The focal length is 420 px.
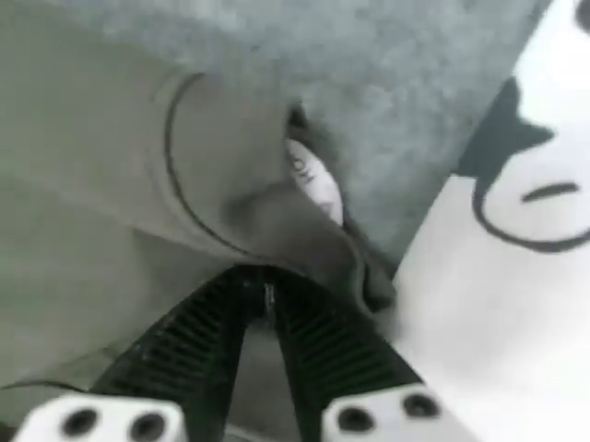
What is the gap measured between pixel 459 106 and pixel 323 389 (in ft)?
0.219

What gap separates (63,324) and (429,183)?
0.113 metres

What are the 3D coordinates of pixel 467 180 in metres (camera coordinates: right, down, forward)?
(0.038, -0.008, 0.090)

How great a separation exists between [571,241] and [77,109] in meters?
0.111

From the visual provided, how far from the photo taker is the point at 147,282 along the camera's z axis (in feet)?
0.389

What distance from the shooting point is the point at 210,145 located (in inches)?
3.81

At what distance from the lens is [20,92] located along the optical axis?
0.308 feet

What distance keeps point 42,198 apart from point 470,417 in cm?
12.5

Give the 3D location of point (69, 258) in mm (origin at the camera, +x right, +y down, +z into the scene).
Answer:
(-60, 12, 116)

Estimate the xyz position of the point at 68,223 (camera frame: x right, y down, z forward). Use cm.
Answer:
(-5.8, 0.2, 11.0)

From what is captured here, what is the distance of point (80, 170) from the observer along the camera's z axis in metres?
0.101

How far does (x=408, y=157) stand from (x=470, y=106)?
0.017 meters

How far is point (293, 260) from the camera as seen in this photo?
111mm

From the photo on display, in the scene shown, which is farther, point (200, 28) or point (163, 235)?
point (163, 235)

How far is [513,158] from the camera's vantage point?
0.276ft

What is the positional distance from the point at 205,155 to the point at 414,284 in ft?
0.198

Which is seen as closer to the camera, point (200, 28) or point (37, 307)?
point (200, 28)

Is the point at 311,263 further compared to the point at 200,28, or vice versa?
the point at 311,263

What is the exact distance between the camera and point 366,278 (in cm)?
11.0

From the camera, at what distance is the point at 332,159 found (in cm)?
10.0

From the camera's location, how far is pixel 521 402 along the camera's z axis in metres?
0.108
